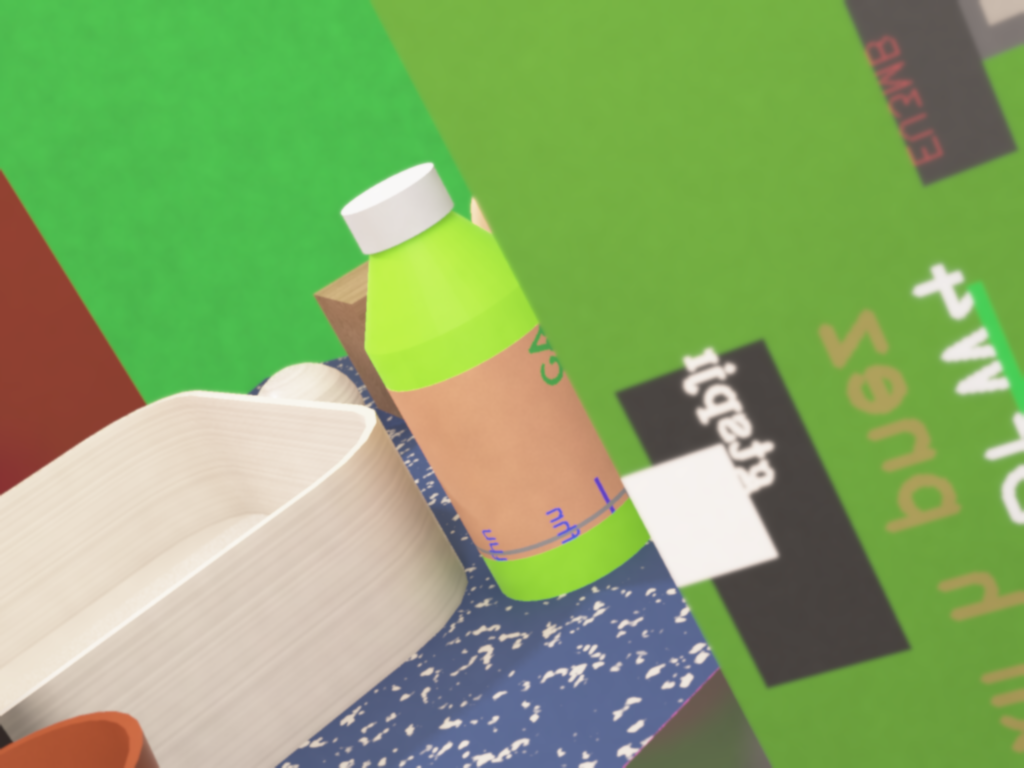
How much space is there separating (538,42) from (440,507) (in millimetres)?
409

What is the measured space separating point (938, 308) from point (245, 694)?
0.31 meters

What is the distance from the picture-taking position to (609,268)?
0.692ft

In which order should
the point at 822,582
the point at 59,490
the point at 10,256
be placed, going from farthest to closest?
the point at 10,256
the point at 59,490
the point at 822,582

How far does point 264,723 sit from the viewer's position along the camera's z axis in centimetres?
47.4

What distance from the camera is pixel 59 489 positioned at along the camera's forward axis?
2.210ft

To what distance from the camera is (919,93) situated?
19.2 centimetres

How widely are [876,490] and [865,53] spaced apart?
5.8 centimetres

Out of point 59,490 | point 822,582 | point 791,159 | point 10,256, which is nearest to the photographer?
point 791,159

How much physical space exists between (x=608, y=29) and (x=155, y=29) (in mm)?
3804

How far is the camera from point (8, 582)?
2.179ft

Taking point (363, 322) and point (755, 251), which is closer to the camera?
point (755, 251)

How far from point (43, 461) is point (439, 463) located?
504 millimetres

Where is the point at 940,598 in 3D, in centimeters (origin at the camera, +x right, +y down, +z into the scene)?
(5.8, 2.9, 22.1)

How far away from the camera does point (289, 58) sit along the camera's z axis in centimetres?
397.1

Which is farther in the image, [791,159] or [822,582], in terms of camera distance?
[822,582]

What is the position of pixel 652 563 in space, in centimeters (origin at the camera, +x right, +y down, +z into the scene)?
(4.1, 5.2, 47.7)

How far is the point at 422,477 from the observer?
63.7 centimetres

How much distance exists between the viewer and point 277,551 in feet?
1.56

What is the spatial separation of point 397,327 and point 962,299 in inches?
10.95

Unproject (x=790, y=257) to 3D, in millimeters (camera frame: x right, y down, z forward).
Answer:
(35, -16, 204)

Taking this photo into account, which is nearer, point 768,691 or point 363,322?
point 768,691

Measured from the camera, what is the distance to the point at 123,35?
3.79 m
